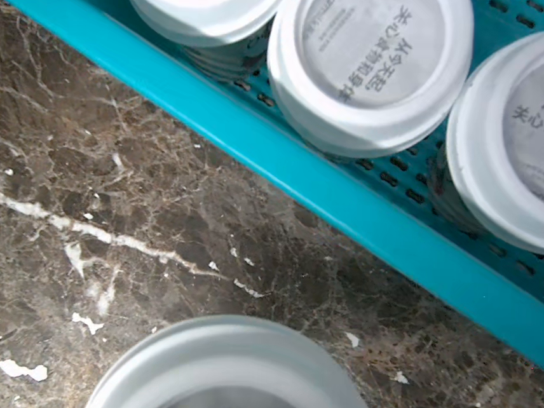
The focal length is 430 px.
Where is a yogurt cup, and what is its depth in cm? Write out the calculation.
Location: (372, 26)
Edges: (282, 1), (459, 88)
Apparent size = sqrt((459 - 282)^2 + (88 - 1)^2) = 197 px
Real size: about 6.7 cm
Depth = focal length * real size / apparent size = 430 * 6.7 / 197 = 14.6 cm
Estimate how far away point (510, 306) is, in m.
0.114
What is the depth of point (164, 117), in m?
0.240
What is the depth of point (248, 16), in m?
0.161
